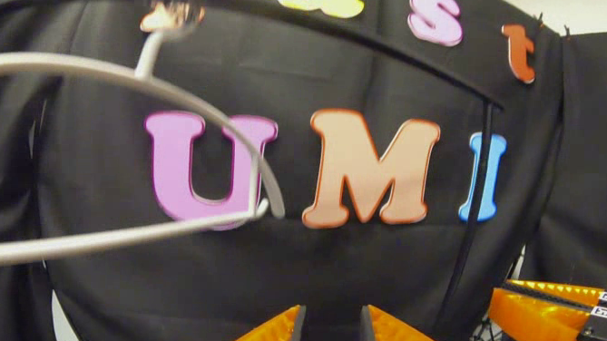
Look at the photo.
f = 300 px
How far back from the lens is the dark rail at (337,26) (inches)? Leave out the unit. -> 8.2
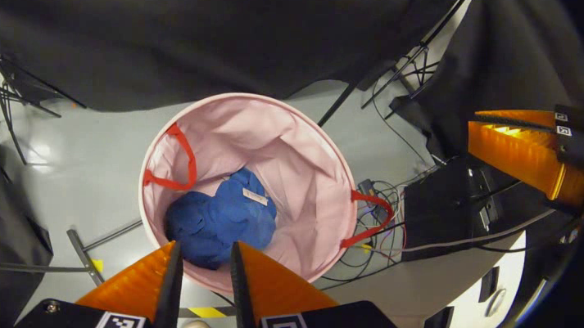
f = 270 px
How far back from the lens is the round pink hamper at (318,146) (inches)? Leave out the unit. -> 17.3
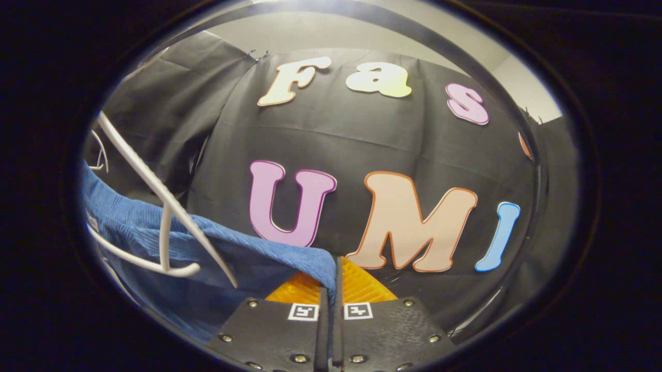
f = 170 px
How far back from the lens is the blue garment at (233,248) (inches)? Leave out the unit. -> 4.4
